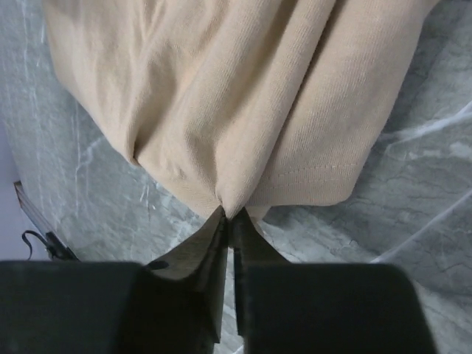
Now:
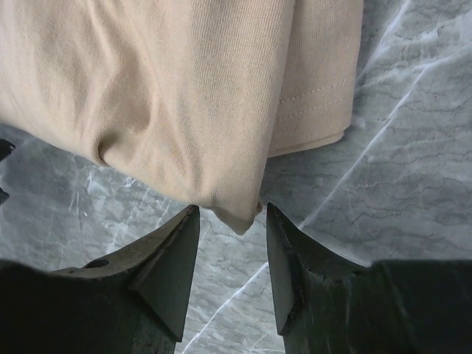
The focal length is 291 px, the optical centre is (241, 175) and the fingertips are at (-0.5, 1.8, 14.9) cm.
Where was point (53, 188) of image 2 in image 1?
[127, 179]
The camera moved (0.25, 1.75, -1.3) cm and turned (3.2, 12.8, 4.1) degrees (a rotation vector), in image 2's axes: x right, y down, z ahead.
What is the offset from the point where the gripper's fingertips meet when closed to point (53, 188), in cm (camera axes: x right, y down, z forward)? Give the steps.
Match in image 1: (127, 179)
Lens distortion: small
With the camera's turn undone = (127, 179) rotated by (-3.2, -12.8, -4.1) degrees = (44, 209)
Parallax in y = 209 - 188 = 21 px
Pixels from centre = 209 - 175 = 34 px
Depth = (focal length * move down - pixels from centre * move ahead) / parallax = (291 * 1.75 - 34 * (-1.3)) / 21 = (509.25 - (-44.2)) / 21 = 553.45 / 21 = 26.4 cm
Right of the camera: about -17.3 cm
Down from the camera: about 1.2 cm
Offset = (right, down, depth) - fingertips = (-17.3, 1.2, 26.4) - (-0.5, 1.8, 14.9) = (-16.8, -0.6, 11.5) cm
Would the fingertips close on that exact spot? no
